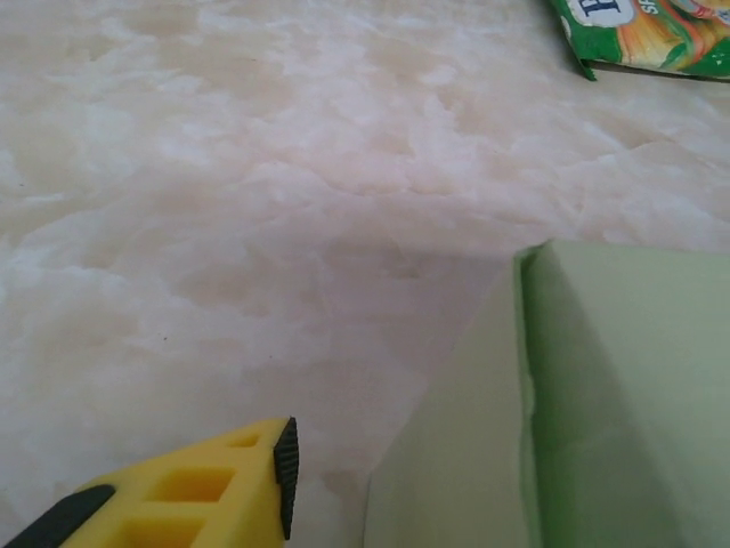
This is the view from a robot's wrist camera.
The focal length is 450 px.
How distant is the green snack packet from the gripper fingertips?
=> about 29.7 centimeters
